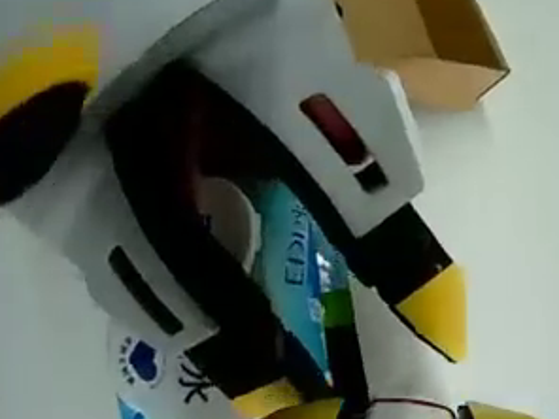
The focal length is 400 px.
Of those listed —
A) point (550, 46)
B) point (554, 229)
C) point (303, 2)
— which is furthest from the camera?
point (550, 46)

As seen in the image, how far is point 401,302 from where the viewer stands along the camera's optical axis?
3.81 inches

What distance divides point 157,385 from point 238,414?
0.117ft

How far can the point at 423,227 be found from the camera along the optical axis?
0.293 ft

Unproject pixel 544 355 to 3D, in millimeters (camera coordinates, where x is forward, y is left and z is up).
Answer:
(156, -127, -75)

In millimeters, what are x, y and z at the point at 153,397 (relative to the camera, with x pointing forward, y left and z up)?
(141, 54, -71)

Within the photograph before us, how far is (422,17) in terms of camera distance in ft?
0.711

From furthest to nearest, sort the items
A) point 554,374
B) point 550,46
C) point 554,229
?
point 550,46 > point 554,229 > point 554,374

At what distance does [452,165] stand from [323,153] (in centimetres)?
14.5

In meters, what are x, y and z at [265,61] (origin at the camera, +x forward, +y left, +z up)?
(0.072, 0.004, 0.028)

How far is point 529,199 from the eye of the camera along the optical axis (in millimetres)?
181

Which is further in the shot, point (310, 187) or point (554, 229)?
point (554, 229)

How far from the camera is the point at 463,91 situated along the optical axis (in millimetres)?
187

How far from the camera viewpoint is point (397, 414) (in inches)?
3.53

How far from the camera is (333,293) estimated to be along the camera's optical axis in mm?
194

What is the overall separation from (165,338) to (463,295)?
81 mm

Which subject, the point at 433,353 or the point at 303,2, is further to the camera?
the point at 433,353

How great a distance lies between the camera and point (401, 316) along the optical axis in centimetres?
10.0

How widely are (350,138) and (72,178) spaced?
6.2cm

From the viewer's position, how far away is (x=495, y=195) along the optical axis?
188 millimetres

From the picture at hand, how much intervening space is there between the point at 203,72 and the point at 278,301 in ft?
0.348

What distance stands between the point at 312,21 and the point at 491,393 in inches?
7.17

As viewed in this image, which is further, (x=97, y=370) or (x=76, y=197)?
(x=97, y=370)
